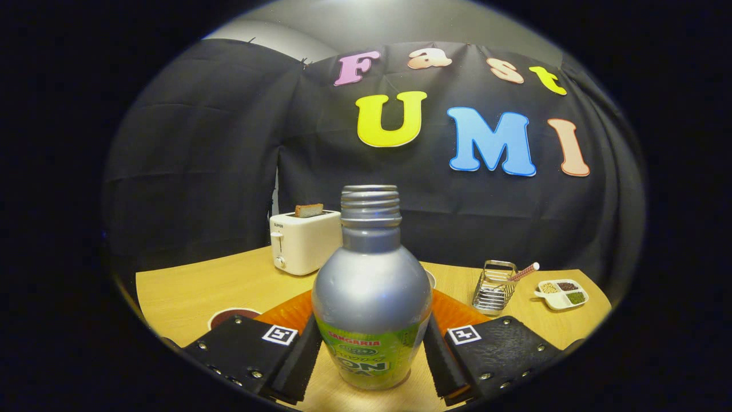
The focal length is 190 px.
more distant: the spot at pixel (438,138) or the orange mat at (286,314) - the spot at pixel (438,138)
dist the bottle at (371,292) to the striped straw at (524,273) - 26.8 cm
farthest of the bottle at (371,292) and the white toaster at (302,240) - the white toaster
